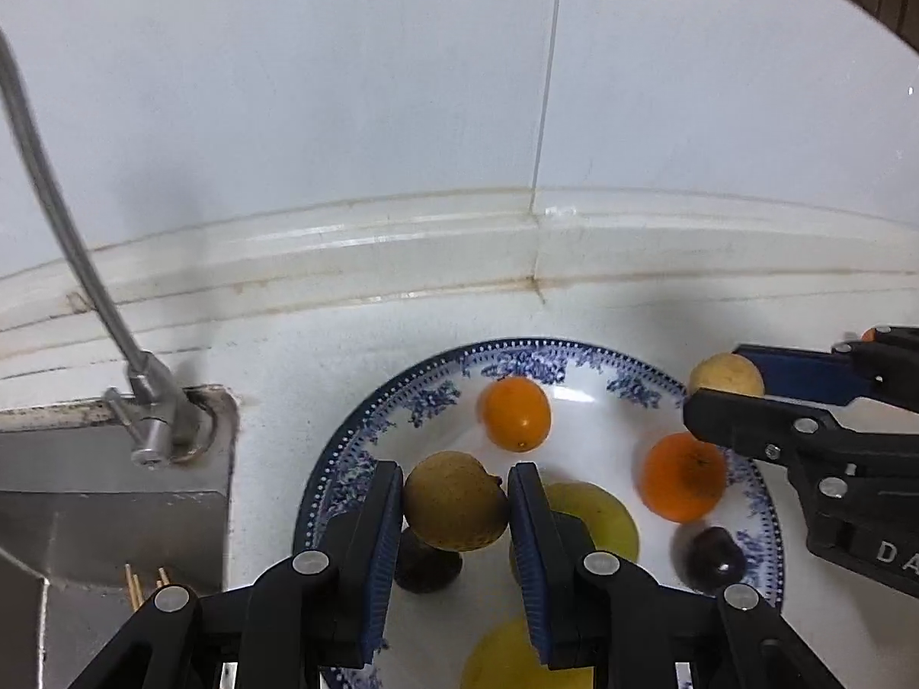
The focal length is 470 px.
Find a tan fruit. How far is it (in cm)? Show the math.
Position in the image: (453, 501)
Endpoints: (455, 452), (455, 551)
Apparent size = 551 − 452 = 99 px
Actual size ≈ 2.6 cm
Depth = focal length × actual size ÷ apparent size = 470 × 2.6 ÷ 99 = 12.3 cm
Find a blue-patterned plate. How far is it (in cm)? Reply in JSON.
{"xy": [614, 405], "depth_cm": 22.8}
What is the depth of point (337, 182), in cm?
23.9
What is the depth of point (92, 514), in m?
0.20
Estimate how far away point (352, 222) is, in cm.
25.7
